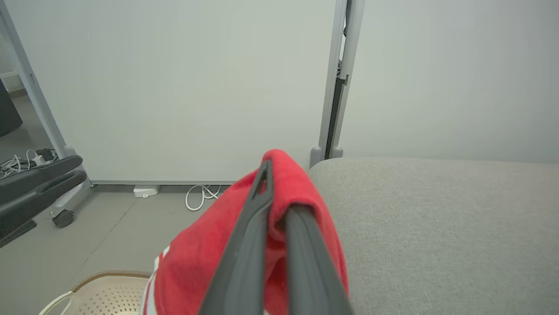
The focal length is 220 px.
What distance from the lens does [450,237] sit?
0.294 meters

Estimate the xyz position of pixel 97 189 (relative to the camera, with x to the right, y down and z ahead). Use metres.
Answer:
(-0.802, 0.153, 0.922)

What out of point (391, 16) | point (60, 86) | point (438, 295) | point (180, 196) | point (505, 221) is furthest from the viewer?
point (180, 196)

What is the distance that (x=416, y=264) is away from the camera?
0.264m

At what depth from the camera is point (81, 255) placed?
648 mm

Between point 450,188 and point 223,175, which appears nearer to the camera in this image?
point 450,188

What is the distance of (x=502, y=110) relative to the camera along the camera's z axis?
0.693m

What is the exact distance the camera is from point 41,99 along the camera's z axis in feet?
2.242

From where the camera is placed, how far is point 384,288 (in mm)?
247

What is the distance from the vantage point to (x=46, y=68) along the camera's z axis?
2.076 ft

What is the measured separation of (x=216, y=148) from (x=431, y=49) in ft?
2.485

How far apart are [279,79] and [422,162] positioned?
454 mm

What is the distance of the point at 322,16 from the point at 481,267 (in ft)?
2.075

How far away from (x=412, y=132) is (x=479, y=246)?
22.09 inches

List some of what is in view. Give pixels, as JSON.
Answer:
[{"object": "panel posts", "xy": [26, 75]}]

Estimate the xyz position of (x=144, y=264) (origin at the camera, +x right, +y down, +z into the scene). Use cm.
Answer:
(-40.7, 33.0, 63.4)

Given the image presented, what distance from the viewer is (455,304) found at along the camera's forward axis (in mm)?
221

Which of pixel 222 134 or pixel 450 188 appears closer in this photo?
pixel 450 188
